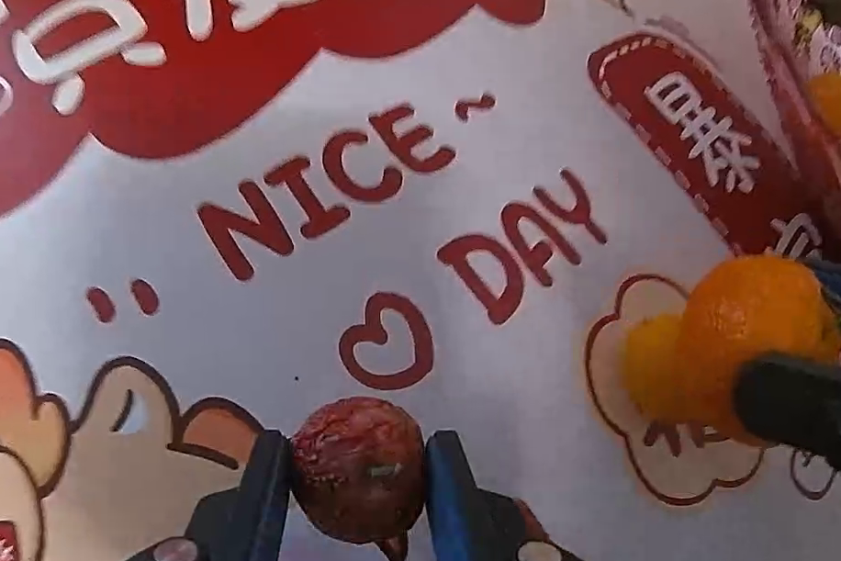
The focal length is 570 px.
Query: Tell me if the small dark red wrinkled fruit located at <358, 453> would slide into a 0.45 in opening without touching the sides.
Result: no
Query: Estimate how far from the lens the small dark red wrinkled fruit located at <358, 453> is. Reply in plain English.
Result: In this image, the depth of the small dark red wrinkled fruit located at <358, 453> is roughly 11.0 cm.
